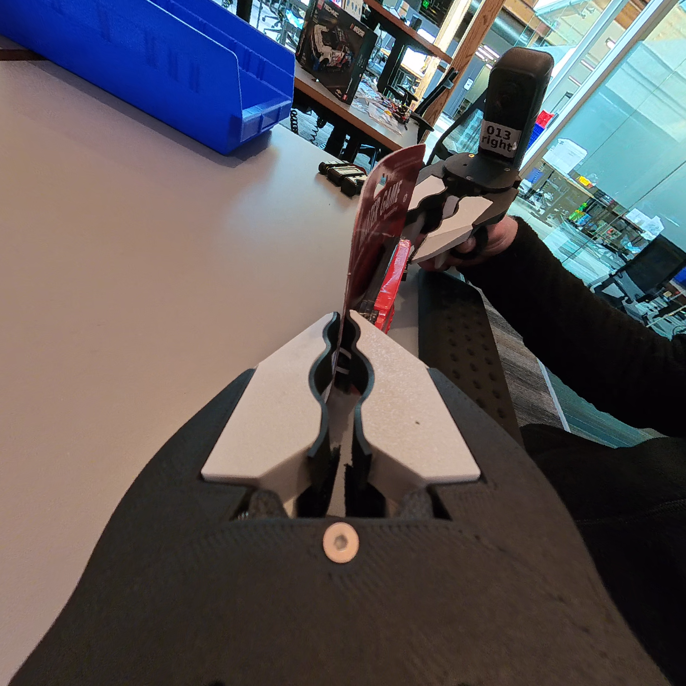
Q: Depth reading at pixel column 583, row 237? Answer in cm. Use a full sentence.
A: Pixel column 583, row 237 has a depth from the camera of 404.6 centimeters.
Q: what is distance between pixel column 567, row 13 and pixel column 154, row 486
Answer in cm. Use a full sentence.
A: Measured in 3D, the distance from pixel column 567, row 13 to pixel column 154, row 486 is 678.6 centimeters.
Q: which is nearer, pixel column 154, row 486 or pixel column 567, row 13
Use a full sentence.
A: When pixel column 154, row 486 and pixel column 567, row 13 are compared by distance to the camera, the closer is pixel column 154, row 486.
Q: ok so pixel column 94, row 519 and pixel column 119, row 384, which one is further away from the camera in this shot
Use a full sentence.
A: Of pixel column 94, row 519 and pixel column 119, row 384, the more remote from the camera is pixel column 119, row 384.
